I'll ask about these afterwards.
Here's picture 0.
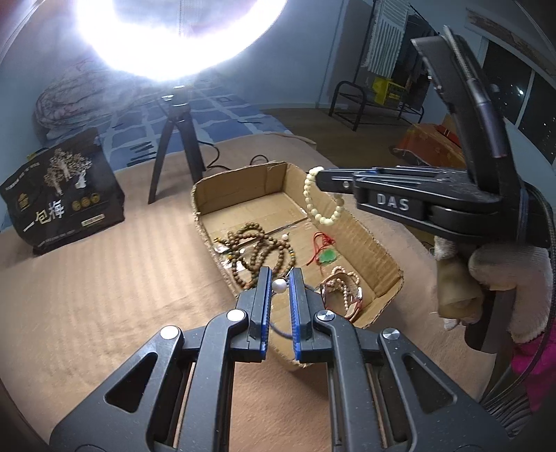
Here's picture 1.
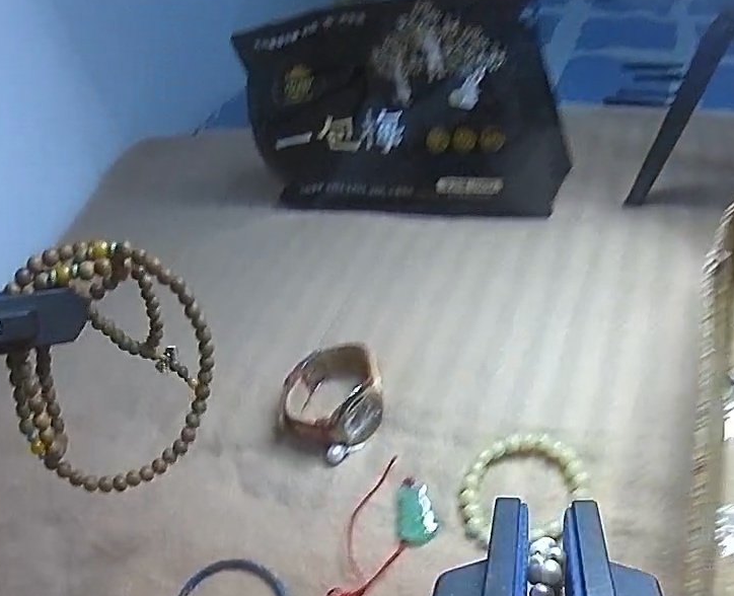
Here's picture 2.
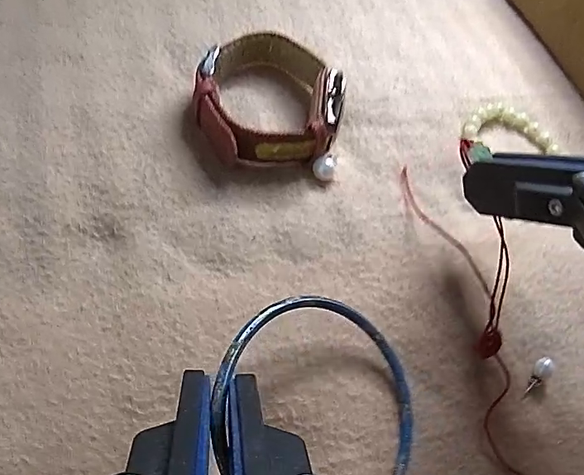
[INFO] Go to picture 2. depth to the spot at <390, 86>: 0.228 m.
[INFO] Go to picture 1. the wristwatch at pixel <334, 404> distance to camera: 0.351 m.
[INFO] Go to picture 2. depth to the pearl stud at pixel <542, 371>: 0.172 m.
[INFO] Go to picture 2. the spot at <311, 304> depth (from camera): 0.159 m.
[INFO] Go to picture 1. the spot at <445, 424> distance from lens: 0.315 m.
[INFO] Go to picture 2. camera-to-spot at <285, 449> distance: 0.095 m.
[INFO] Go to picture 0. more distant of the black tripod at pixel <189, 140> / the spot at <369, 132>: The spot at <369, 132>.
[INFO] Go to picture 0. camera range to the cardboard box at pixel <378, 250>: 0.250 m.
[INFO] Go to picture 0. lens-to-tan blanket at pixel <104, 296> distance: 0.200 m.
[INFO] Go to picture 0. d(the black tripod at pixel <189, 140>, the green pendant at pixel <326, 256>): 0.253 m.
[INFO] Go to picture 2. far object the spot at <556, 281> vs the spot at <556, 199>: The spot at <556, 281>.
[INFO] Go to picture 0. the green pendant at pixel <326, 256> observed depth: 0.292 m.
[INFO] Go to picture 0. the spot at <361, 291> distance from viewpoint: 0.258 m.
